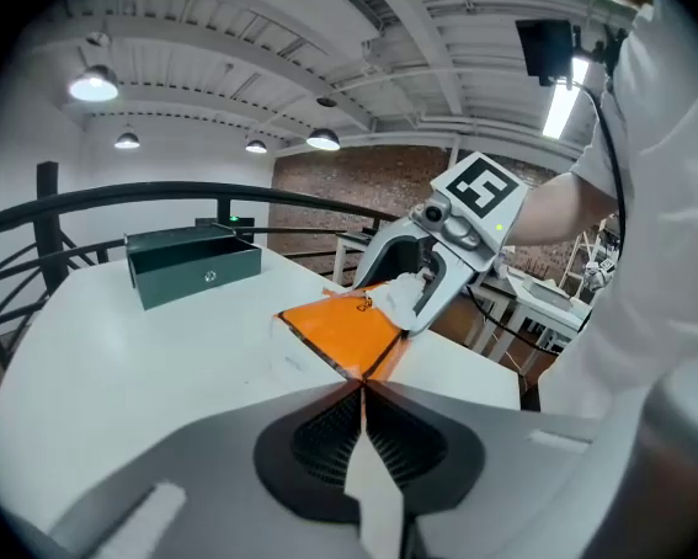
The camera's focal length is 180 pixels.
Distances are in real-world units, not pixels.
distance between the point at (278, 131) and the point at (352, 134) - 7.0 feet.
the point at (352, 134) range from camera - 11.0 feet.
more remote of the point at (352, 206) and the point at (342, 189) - The point at (342, 189).
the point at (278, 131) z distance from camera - 13.1 feet.
